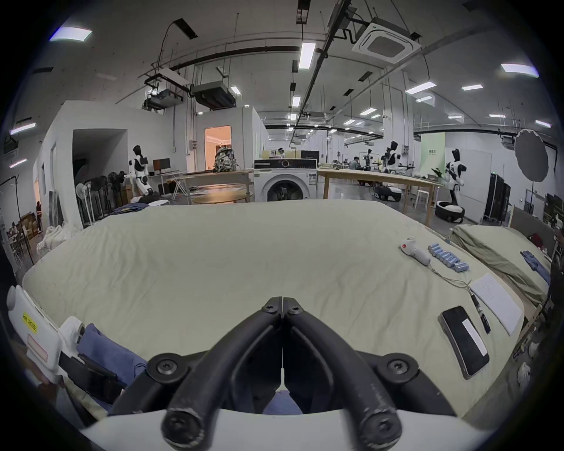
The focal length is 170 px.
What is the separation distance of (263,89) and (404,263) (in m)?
9.273

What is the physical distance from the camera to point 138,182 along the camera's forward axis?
9.210ft

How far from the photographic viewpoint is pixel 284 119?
7.329 meters

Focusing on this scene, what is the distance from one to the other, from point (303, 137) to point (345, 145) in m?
2.087

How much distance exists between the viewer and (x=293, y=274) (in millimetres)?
385

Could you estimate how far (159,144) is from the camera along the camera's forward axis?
4.335 metres

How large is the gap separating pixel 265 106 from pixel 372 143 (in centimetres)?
557.1

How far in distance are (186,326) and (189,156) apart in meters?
6.783

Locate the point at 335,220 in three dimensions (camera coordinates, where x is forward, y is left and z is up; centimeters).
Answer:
(70.7, -23.6, 2.0)

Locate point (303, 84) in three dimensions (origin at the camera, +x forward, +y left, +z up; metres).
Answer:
(6.181, -1.048, 6.866)

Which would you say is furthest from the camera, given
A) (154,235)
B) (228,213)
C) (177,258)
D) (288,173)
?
(288,173)

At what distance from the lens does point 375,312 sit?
26.0 cm

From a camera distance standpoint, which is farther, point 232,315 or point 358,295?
point 358,295

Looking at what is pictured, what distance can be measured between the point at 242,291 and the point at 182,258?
240 mm

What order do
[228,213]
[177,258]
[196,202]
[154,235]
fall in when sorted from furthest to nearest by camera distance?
[196,202] > [228,213] > [154,235] > [177,258]

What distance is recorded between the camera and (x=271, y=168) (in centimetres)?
147.3

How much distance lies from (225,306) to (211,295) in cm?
4.9

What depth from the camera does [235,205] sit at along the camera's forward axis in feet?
3.186

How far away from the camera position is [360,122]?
673.9 centimetres

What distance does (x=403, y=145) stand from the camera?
15.868 ft

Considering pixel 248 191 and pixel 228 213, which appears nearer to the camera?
pixel 228 213

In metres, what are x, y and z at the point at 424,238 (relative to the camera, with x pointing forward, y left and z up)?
(0.519, -0.578, -0.052)

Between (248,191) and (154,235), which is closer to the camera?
(154,235)
